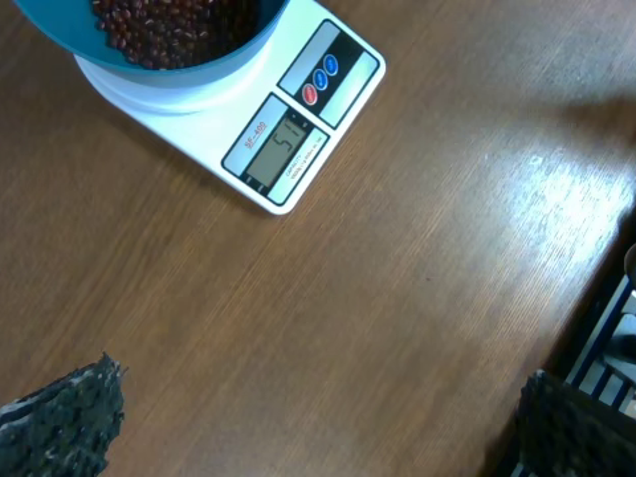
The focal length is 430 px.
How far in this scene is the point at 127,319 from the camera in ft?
1.06

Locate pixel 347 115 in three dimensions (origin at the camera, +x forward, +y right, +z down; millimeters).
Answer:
(335, 23, -95)

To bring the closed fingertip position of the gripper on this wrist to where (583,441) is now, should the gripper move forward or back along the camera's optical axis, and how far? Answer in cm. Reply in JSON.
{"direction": "back", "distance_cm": 2.0}

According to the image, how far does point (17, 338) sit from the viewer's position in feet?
1.03

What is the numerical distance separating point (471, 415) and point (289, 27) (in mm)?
341

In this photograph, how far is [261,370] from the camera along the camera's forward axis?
333mm

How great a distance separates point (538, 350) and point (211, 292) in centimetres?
27.7

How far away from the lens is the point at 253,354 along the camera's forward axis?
13.11 inches

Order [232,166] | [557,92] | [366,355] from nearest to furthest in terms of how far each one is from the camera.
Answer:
[232,166] → [366,355] → [557,92]

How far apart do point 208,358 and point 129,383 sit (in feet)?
0.20

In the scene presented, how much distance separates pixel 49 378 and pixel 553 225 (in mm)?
419

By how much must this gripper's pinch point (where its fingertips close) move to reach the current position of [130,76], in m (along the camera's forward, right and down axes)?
(0.149, -0.107, -0.126)

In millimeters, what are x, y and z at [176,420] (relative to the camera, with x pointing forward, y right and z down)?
(324, -106, 137)

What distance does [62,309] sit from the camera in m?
0.32

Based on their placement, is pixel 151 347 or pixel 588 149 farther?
pixel 588 149

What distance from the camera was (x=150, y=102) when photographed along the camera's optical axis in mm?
297

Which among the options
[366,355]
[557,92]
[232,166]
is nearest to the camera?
[232,166]

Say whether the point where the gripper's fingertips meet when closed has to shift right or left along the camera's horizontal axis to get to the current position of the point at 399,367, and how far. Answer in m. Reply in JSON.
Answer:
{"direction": "right", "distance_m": 0.065}

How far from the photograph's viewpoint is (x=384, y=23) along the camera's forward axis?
358 millimetres

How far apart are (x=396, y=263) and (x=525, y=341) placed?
0.13 metres

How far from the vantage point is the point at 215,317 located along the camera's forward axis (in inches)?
13.03

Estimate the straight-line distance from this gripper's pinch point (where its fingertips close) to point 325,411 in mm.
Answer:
263

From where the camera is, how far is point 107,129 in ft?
1.08

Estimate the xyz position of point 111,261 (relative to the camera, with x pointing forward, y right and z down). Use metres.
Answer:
(0.324, -0.154, 0.017)

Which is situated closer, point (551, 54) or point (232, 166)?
point (232, 166)

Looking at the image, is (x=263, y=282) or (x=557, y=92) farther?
(x=557, y=92)
